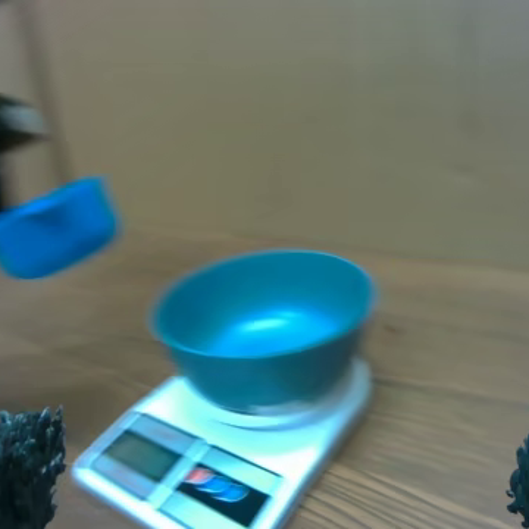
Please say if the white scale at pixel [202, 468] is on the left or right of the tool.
Looks like left.
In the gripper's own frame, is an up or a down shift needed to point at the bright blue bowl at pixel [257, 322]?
For pointing at the bright blue bowl at pixel [257, 322], the required vertical shift in the gripper's frame is down.
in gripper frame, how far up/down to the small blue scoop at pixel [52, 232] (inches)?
For the arm to point straight at the small blue scoop at pixel [52, 232], its up/down shift in the end effector's frame is 1.7 in down.
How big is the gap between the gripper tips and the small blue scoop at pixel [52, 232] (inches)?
The fingertips are 11.2 in from the small blue scoop at pixel [52, 232].
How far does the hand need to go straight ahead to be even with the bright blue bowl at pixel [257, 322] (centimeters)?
Something like 30.1 cm.
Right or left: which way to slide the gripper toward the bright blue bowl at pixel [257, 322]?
Easy: left.
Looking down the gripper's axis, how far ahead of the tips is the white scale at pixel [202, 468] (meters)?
Looks like 0.160 m.
